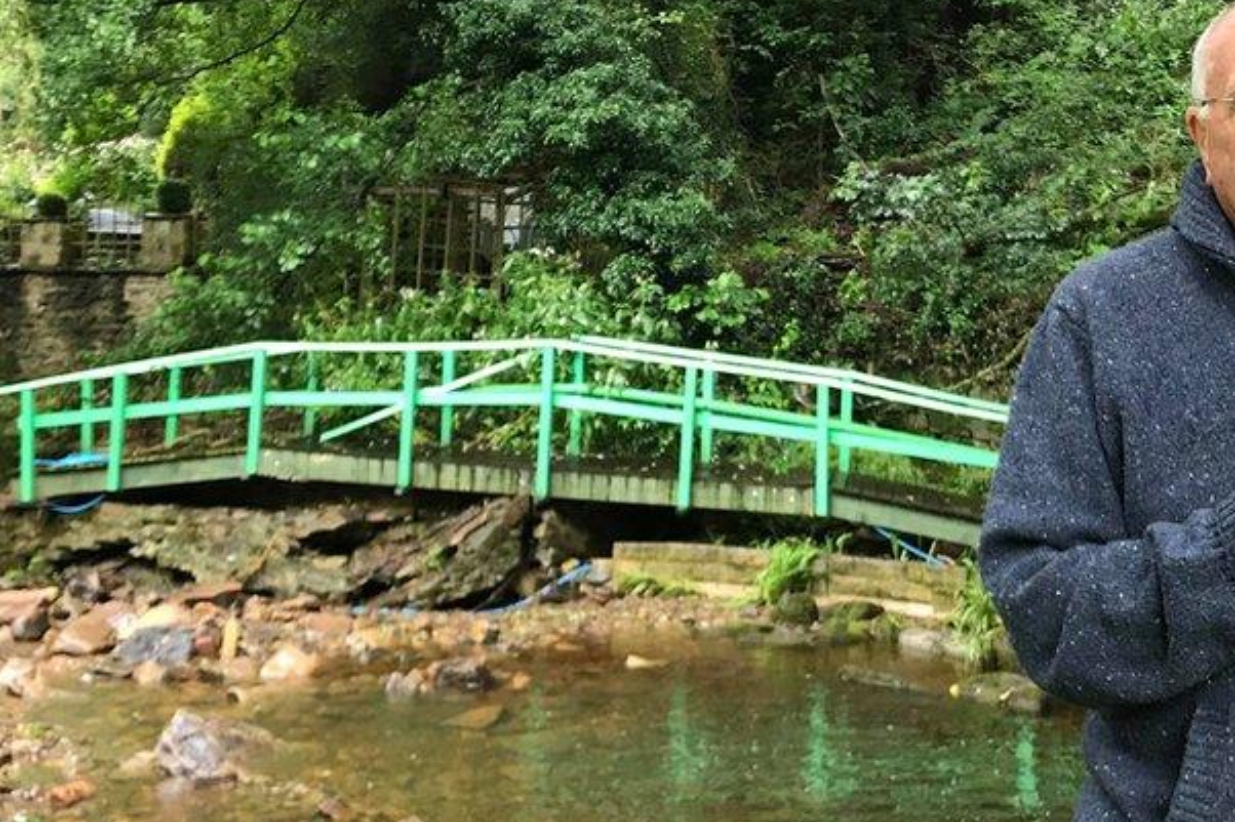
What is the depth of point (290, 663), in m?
8.62
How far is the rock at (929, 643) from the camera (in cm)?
869.5
